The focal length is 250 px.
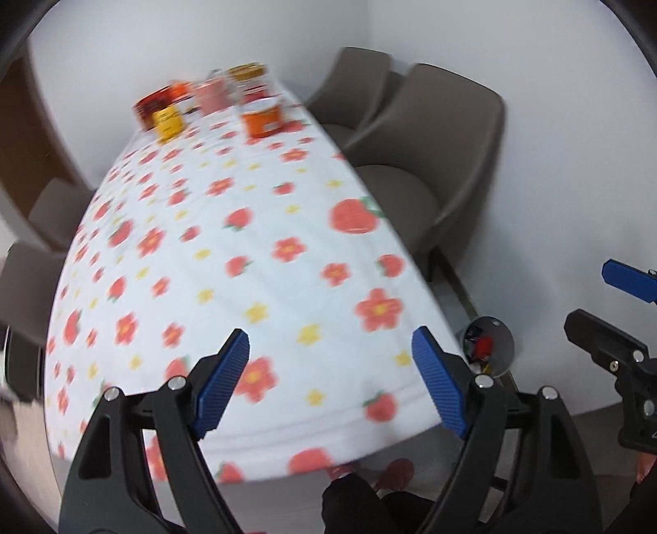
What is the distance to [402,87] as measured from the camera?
0.69m

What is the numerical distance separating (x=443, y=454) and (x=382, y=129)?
1224mm

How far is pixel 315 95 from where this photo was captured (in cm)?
105.4

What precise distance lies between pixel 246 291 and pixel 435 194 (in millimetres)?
726

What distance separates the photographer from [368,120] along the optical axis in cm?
83.2

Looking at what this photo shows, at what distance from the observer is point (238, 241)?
1.146 ft

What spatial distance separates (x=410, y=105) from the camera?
0.70 metres

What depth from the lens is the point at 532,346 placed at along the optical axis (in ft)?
2.04

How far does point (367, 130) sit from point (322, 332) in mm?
810

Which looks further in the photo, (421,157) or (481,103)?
(421,157)

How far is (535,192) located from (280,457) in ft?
2.59

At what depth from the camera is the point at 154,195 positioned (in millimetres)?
464

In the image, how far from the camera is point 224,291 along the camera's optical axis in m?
0.30

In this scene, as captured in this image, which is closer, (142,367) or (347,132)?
(142,367)

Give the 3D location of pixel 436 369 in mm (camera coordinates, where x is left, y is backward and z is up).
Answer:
(-40, -83, -39)

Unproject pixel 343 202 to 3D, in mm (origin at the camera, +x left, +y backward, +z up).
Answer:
(-22, -374, 98)

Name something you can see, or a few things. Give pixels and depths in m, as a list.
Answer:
- jars [253, 88]: 0.502 m
- flowered tablecloth [255, 263]: 0.325 m
- trash bin [490, 347]: 0.771 m

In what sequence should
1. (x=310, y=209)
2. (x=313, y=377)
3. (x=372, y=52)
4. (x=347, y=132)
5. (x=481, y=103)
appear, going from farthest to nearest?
(x=347, y=132)
(x=372, y=52)
(x=481, y=103)
(x=310, y=209)
(x=313, y=377)
